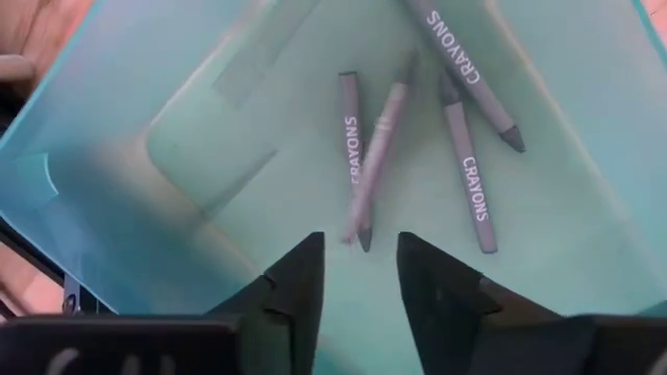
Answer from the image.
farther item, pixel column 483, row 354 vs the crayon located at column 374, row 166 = The crayon located at column 374, row 166.
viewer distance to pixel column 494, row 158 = 156 mm.
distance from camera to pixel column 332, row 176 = 171 mm.
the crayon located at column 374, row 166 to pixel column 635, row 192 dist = 120 mm.
